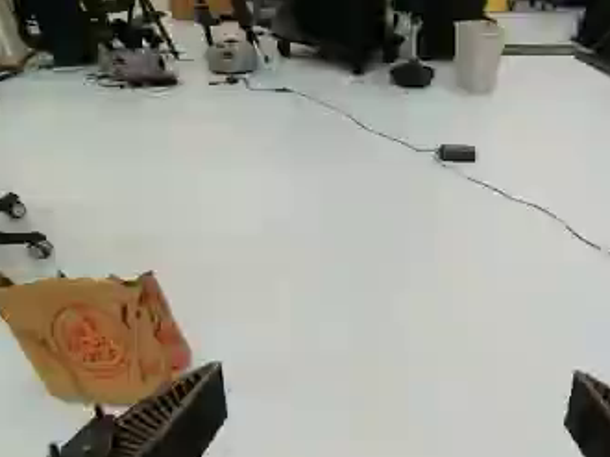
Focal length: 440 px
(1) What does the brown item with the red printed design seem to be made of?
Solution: It seems to be made of paper or cardboard.
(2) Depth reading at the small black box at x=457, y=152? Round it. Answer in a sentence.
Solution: The small black box at x=457, y=152 sits about 2.1m away.
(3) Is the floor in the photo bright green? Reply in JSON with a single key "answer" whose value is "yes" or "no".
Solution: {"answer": "no"}
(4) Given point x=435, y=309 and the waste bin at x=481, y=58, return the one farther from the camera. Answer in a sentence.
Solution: The waste bin at x=481, y=58 is the farther one.
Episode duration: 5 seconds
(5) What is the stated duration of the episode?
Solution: The stated duration of the episode is 5 seconds.
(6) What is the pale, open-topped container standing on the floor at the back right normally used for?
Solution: It is normally used for holding rubbish.
